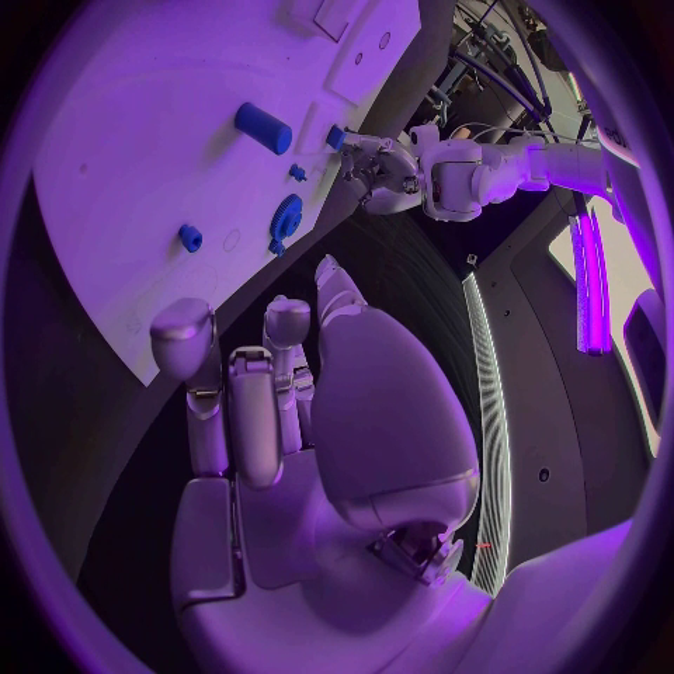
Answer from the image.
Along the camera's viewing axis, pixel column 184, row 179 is 0.077 metres out.
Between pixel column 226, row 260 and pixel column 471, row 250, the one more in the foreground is pixel column 226, row 260.
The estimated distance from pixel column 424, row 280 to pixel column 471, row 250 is 1.553 metres.
